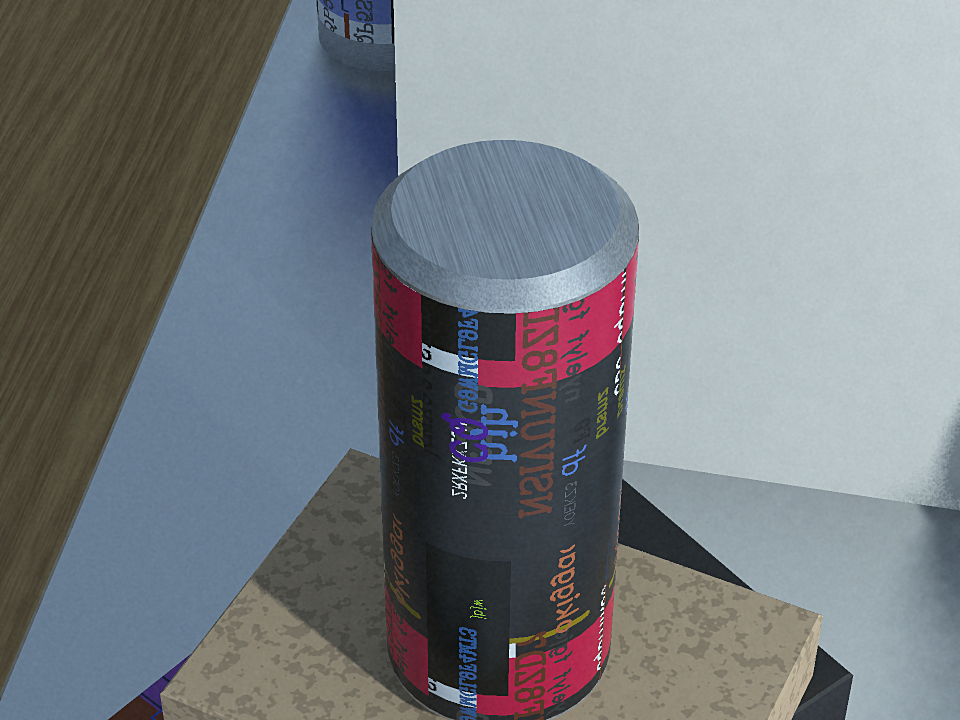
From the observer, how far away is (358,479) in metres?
0.545

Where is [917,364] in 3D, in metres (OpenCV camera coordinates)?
(0.152, 0.002, 0.727)

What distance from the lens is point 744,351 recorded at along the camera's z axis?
0.740 meters

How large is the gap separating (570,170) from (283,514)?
368 mm

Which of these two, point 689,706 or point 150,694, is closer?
point 689,706

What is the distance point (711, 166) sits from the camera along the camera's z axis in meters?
0.691

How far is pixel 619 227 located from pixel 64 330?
1.767 metres

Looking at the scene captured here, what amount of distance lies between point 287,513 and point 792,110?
23.8 centimetres

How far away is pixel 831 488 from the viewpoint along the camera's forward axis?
2.541ft

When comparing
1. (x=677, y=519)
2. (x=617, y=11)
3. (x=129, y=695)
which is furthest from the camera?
(x=677, y=519)

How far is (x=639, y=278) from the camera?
728 mm

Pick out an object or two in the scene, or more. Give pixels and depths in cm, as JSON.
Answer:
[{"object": "can", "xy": [502, 423], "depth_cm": 41.4}]

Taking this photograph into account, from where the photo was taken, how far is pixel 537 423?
416 mm

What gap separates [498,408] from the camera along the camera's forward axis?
412 millimetres

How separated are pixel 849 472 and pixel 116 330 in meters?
1.442

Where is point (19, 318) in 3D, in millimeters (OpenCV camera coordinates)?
(-469, -42, 2131)

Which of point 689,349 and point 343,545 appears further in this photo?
point 689,349

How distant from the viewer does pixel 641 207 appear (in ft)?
2.322
